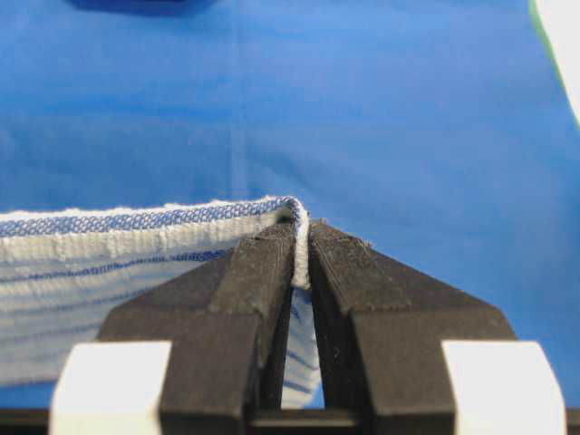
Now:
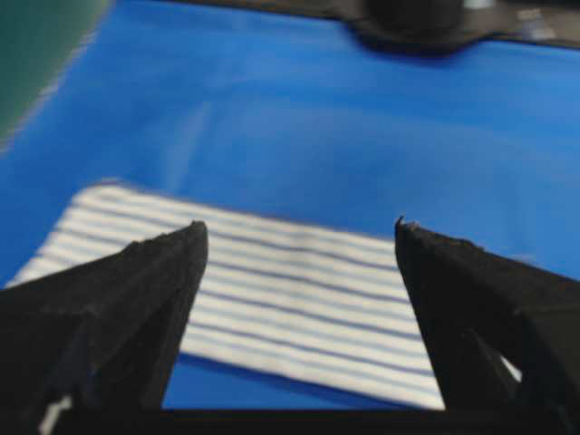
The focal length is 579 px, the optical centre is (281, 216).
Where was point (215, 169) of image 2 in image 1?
out of view
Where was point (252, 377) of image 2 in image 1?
out of view
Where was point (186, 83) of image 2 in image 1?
out of view
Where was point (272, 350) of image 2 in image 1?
out of view
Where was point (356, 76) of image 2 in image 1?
[26, 57]
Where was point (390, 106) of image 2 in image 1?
[80, 109]
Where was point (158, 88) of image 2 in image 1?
out of view
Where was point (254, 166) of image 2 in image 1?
out of view
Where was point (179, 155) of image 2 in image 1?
out of view
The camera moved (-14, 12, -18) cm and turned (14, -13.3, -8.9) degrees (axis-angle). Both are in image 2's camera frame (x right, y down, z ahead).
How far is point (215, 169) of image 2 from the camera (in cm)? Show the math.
Same point in image 1: out of view, so can't triangulate
Estimated depth: about 49.9 cm
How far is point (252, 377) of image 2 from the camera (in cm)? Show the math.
Same point in image 1: out of view, so can't triangulate
Estimated depth: about 37.1 cm
